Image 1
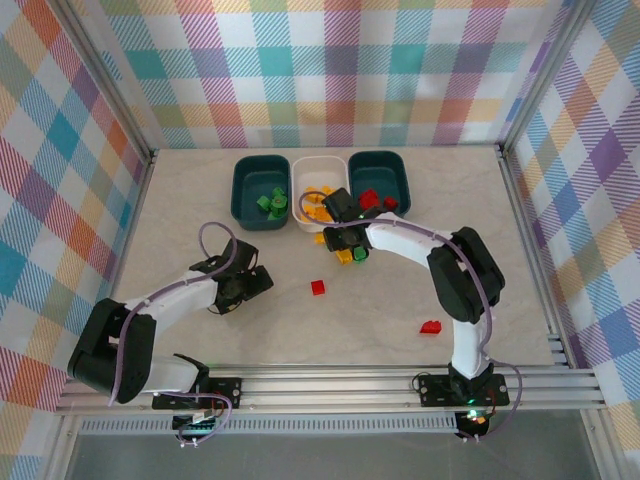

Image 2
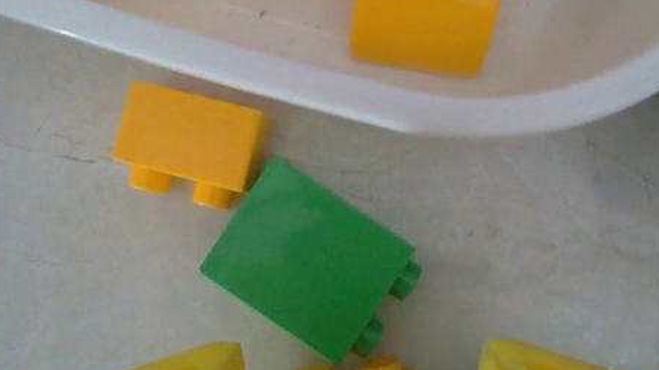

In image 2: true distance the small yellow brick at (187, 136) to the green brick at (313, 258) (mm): 40
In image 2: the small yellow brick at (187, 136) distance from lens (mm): 131
